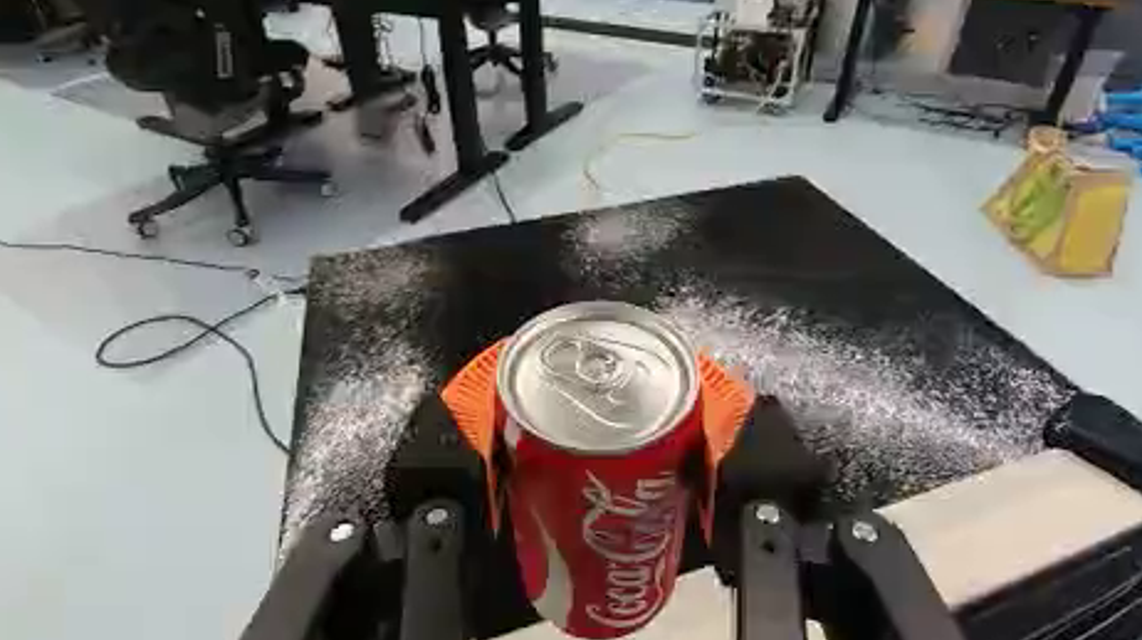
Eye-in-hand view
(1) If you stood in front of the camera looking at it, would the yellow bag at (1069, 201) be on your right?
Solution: no
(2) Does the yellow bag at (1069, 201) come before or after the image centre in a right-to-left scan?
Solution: before
